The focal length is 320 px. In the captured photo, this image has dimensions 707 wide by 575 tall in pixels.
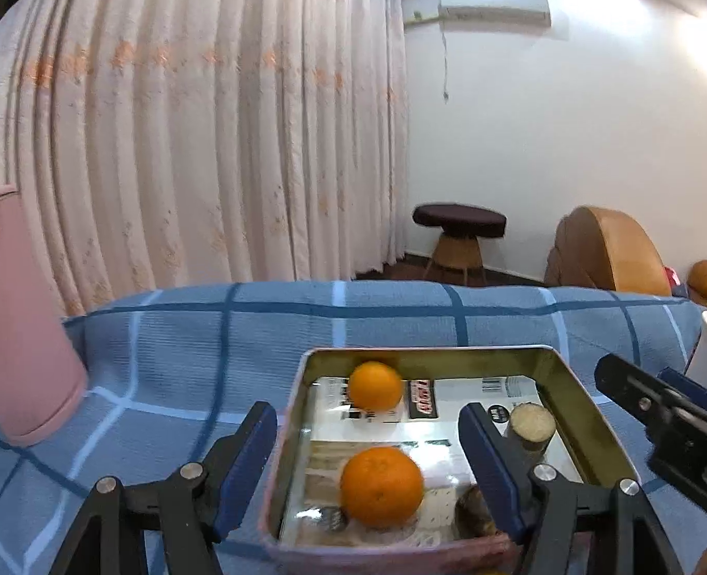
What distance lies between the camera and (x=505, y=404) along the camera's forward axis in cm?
22.3

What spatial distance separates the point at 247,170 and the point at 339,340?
1.13 m

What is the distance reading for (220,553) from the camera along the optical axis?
0.393 feet

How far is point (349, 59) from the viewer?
1.50 m

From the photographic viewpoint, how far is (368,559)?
0.10 m

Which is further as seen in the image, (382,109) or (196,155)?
(382,109)

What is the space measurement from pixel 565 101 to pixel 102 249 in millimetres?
2698

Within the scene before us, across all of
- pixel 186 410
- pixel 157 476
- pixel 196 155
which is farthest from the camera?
pixel 196 155

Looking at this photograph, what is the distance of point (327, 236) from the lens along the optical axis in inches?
67.37

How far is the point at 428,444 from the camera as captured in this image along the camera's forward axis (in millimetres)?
196

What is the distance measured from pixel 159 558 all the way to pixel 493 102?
2619mm

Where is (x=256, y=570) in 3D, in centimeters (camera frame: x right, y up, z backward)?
(-5.5, -14.8, -11.4)

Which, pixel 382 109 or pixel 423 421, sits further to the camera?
pixel 382 109

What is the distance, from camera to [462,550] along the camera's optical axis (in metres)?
0.09

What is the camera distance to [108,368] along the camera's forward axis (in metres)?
0.26

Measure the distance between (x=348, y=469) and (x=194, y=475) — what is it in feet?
0.35

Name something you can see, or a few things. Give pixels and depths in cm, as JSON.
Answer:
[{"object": "cut stub", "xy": [532, 424], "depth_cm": 16.7}, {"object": "blue cloth", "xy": [166, 350], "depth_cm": 25.8}]

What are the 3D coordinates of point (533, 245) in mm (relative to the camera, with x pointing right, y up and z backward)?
(1380, 360, -2173)
